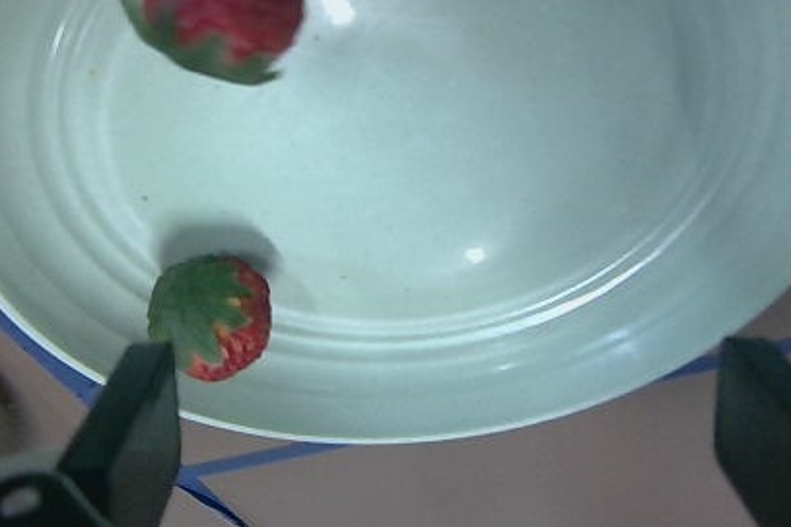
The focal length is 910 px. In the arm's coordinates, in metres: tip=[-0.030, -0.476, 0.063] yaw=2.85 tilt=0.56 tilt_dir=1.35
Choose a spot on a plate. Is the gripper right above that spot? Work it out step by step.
Plate: pixel (566, 125)
Going straight down, the gripper lands at: (422, 117)
Error right in the picture: about 0.033 m
Error up in the picture: about -0.006 m
Picture right, in the arm's axes = (cos(yaw), sin(yaw)) = (cos(2.85), sin(2.85)) = (-0.958, 0.287)
Picture up, in the arm's axes = (-sin(yaw), cos(yaw)) = (-0.287, -0.958)
Move = error right * picture right + error up * picture up = 0.033 * (-0.958, 0.287) + (-0.006) * (-0.287, -0.958) = (-0.030, 0.015) m
Goal = tip + move = (-0.030, -0.476) + (-0.030, 0.015) = (-0.060, -0.461) m
Length of the move = sqrt((-0.030)^2 + 0.015^2) = 0.034 m
Lined up (within 0.02 m)? 0.034 >= 0.02, so no
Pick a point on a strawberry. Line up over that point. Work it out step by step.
Strawberry: pixel (212, 300)
Going straight down, the gripper lands at: (422, 117)
Error right in the picture: about -0.052 m
Error up in the picture: about -0.043 m
Picture right, in the arm's axes = (cos(yaw), sin(yaw)) = (cos(2.85), sin(2.85)) = (-0.958, 0.287)
Picture up, in the arm's axes = (-sin(yaw), cos(yaw)) = (-0.287, -0.958)
Move = error right * picture right + error up * picture up = -0.052 * (-0.958, 0.287) + (-0.043) * (-0.287, -0.958) = (0.062, 0.026) m
Goal = tip + move = (-0.030, -0.476) + (0.062, 0.026) = (0.032, -0.450) m
Length of the move = sqrt(0.062^2 + 0.026^2) = 0.067 m
Lined up to begin with (within 0.02 m)? 0.067 >= 0.02, so no
